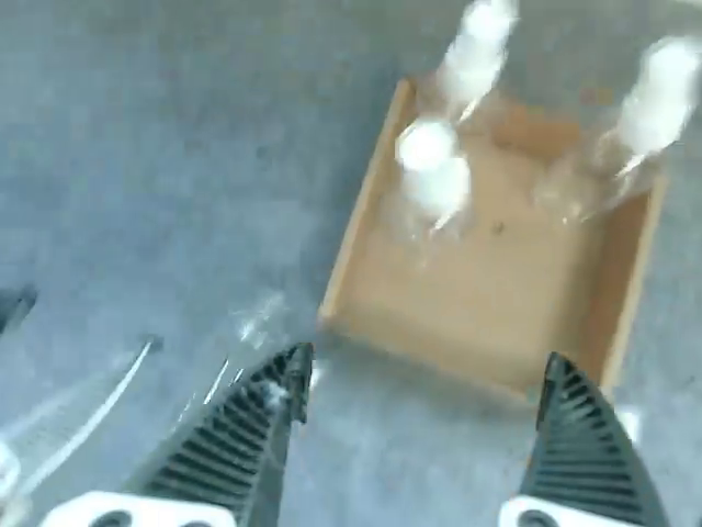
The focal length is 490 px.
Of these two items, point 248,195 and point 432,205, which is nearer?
point 432,205

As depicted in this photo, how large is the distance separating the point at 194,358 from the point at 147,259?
0.070 m

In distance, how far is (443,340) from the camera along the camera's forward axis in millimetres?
293

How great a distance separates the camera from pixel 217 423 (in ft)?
0.293

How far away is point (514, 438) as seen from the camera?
284 mm

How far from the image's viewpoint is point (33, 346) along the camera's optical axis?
306 mm

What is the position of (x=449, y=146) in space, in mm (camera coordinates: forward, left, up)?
(164, -28, 39)

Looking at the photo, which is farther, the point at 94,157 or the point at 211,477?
the point at 94,157

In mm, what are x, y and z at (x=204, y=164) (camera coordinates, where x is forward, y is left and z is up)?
(321, 103, 65)

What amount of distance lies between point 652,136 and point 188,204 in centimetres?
25.7

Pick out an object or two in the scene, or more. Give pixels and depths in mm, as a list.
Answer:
- shallow cardboard box (493, 296): 296 mm

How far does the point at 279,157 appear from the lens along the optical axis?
31.9cm

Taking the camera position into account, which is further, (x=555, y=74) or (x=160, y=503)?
(x=555, y=74)

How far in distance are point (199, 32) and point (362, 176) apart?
0.152m

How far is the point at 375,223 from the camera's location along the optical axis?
1.001 ft

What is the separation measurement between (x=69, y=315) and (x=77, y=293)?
0.046 feet

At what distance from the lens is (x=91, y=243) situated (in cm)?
31.5

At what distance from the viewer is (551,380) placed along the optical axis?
111 mm
